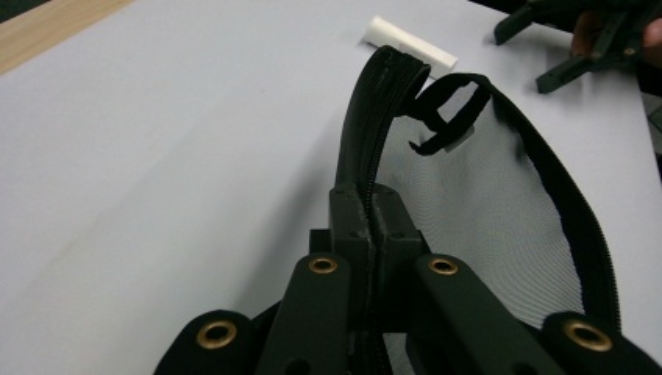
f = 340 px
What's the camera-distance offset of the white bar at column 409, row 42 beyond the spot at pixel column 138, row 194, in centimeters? about 10.1 centimeters
